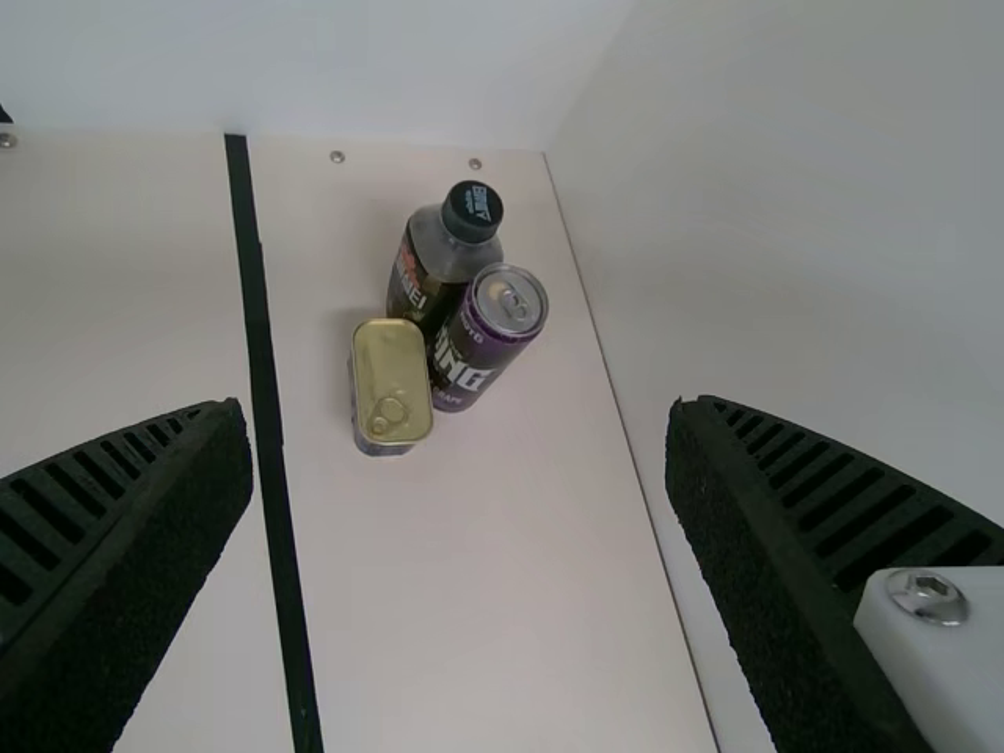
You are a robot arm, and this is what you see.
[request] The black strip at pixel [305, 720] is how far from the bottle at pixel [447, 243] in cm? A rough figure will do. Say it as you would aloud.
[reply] thirty-three centimetres
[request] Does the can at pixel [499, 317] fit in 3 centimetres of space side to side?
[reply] no
